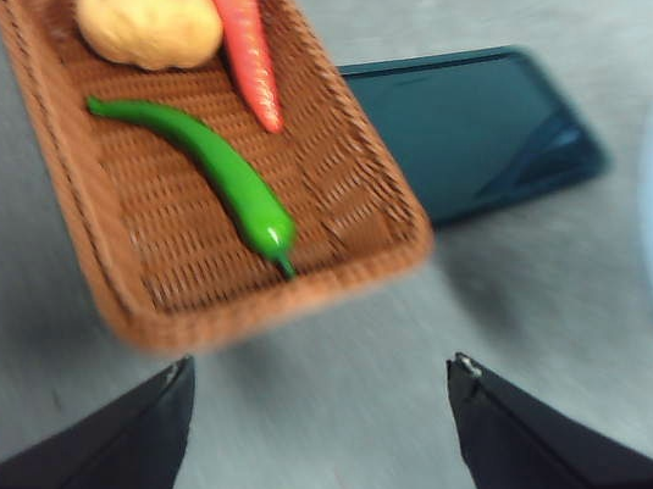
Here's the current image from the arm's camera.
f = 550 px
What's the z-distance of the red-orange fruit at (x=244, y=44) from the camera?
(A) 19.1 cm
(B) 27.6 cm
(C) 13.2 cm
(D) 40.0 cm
D
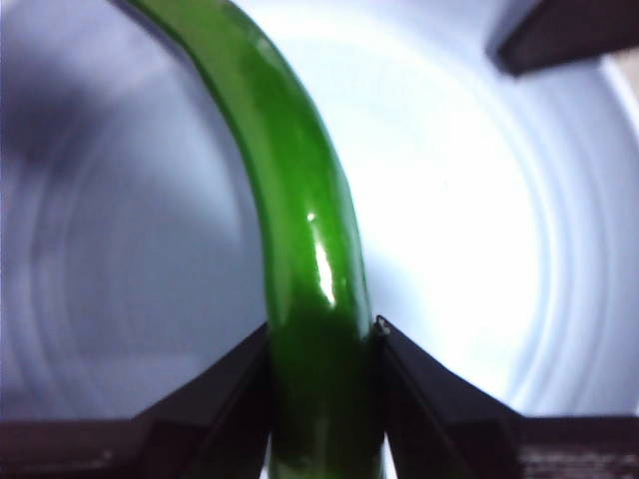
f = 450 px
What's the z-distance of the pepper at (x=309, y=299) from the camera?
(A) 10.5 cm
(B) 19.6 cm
A
